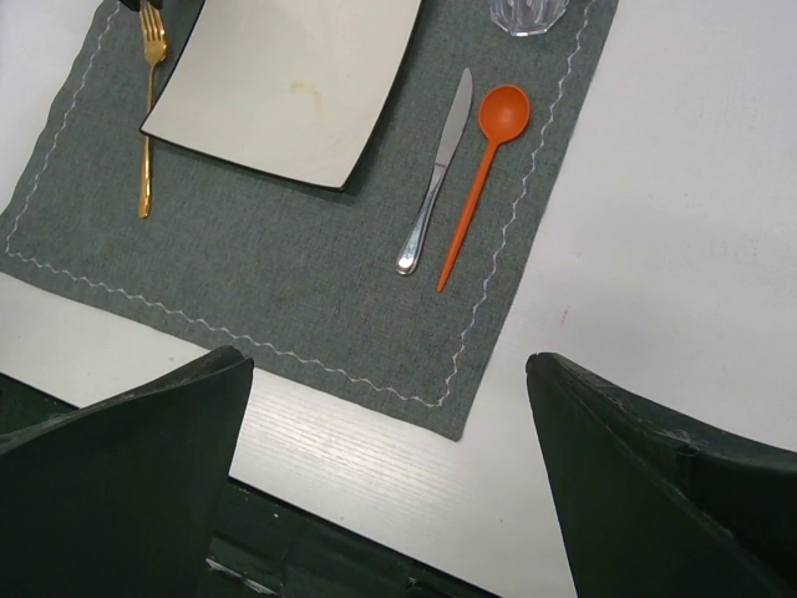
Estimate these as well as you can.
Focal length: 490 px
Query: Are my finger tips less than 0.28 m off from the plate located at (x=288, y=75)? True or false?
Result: False.
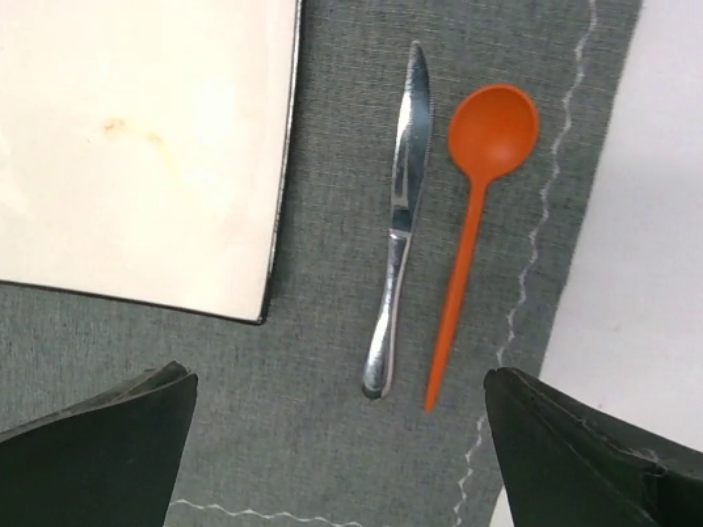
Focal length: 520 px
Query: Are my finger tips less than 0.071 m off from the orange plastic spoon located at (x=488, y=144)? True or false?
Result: False.
